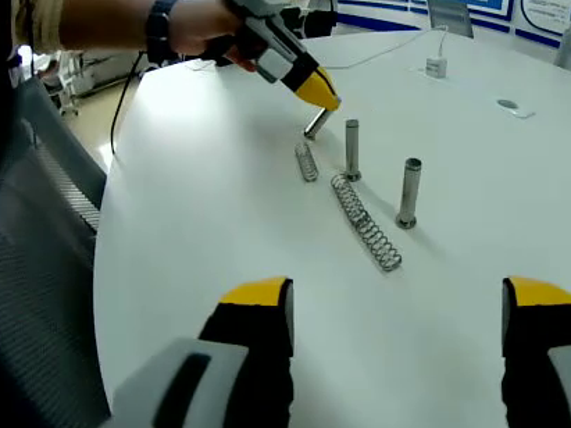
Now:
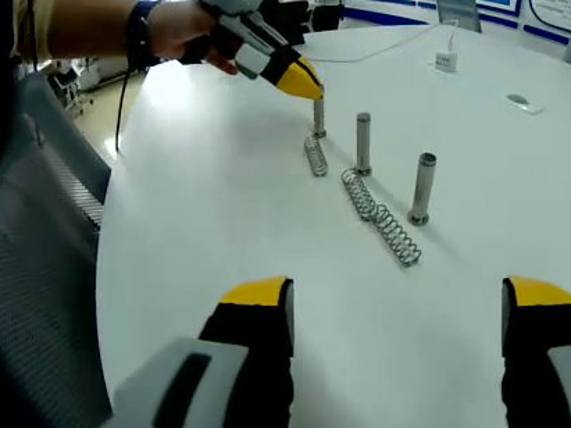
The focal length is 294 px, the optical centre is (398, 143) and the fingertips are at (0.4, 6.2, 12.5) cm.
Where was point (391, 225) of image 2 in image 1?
[372, 231]
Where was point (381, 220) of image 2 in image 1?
[363, 225]
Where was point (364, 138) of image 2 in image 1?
[353, 144]
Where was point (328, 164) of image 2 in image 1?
[318, 170]
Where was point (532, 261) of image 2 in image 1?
[527, 262]
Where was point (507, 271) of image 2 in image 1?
[505, 272]
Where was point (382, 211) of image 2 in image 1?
[364, 217]
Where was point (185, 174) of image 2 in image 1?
[182, 178]
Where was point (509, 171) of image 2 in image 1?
[497, 174]
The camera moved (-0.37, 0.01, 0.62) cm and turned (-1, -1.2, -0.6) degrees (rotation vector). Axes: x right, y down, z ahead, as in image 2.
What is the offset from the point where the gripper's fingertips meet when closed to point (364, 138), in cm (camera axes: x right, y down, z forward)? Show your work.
Match in image 1: (353, 144)
Lens distortion: small
Without the rotation = (353, 144) rotated by (1, 1.2, 0.6) degrees = (359, 138)
Disparity in x = 359 − 364 = -5 px, too small to triangulate
Depth ≈ 24.6 cm
Right of the camera = (x − centre x) × depth / focal length = (364 − 398) × 24.6 / 294 = -2.8 cm
Down from the camera = (y − centre y) × depth / focal length = (138 − 143) × 24.6 / 294 = -0.4 cm
From the fingertips = (right, down, depth) − fingertips = (-2.8, -0.4, 24.6) − (0.4, 6.2, 12.5) = (-3.2, -6.6, 12.1) cm
Between the fingers? no
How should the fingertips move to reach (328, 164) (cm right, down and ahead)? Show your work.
Match in image 1: (318, 170)
Lens distortion: small
Without the rotation = (318, 170) rotated by (1, 1.2, 0.6) degrees = (324, 164)
Disparity in x = 324 − 328 = -4 px, too small to triangulate
Depth ≈ 27.4 cm
Right of the camera = (x − centre x) × depth / focal length = (328 − 398) × 27.4 / 294 = -6.5 cm
Down from the camera = (y − centre y) × depth / focal length = (164 − 143) × 27.4 / 294 = 2.0 cm
From the fingertips = (right, down, depth) − fingertips = (-6.5, 2.0, 27.4) − (0.4, 6.2, 12.5) = (-6.9, -4.2, 14.9) cm
Between the fingers? no
